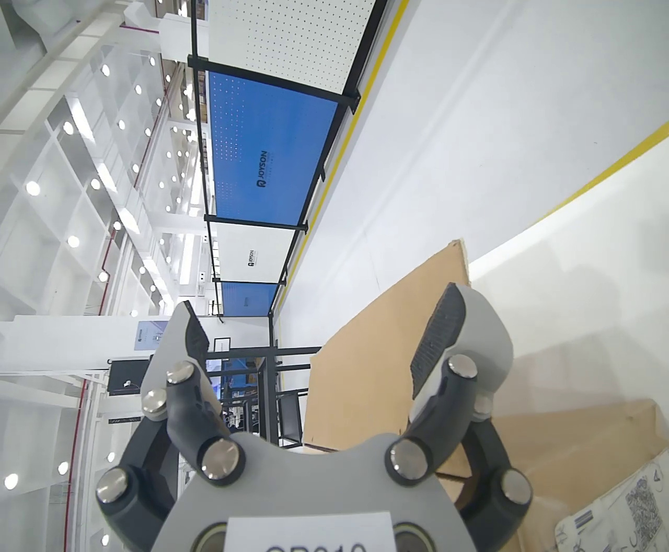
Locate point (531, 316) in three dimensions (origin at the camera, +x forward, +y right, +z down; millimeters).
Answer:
(217, 180, 39)

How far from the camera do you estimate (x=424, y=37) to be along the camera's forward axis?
4.190 ft

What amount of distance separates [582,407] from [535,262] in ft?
0.385

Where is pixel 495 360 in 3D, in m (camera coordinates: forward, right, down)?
(0.074, 0.050, 0.026)

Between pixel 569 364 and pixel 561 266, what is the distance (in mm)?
78

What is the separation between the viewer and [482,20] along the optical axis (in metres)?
0.940

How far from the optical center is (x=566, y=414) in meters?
0.187

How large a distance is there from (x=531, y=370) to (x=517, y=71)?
1110 mm

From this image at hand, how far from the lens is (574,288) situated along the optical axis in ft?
0.609

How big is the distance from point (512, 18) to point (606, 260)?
1230mm

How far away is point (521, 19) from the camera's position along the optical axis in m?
0.787

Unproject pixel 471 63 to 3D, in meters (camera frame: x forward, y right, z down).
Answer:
(1.011, 0.609, -0.892)

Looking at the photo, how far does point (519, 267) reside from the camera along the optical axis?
22.7cm

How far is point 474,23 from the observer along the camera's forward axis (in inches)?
38.59

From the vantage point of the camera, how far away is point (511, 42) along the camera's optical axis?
82.9cm

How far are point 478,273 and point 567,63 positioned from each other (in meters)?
0.931

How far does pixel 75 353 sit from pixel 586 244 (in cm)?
388.1

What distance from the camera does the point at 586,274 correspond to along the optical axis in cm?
17.8
